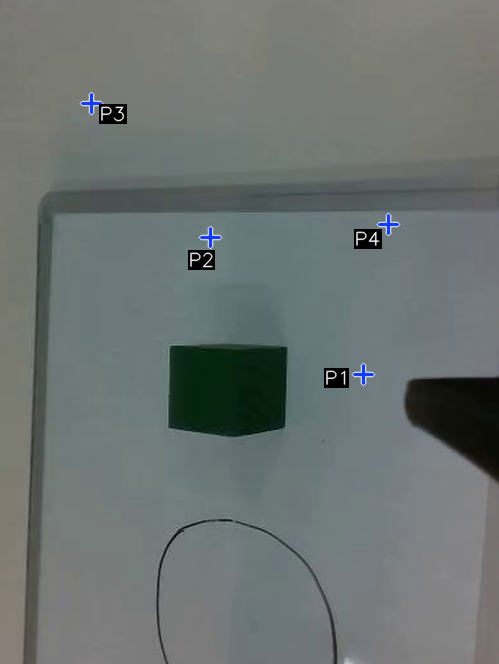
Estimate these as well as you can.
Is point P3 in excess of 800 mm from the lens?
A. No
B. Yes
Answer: A.
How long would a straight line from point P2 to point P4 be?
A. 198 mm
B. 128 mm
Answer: B.
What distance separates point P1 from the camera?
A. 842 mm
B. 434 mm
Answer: B.
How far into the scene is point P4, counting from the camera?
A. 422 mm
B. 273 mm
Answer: A.
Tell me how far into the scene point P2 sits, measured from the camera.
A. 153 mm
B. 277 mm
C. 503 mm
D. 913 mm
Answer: C.
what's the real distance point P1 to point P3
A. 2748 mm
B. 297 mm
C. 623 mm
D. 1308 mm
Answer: B.
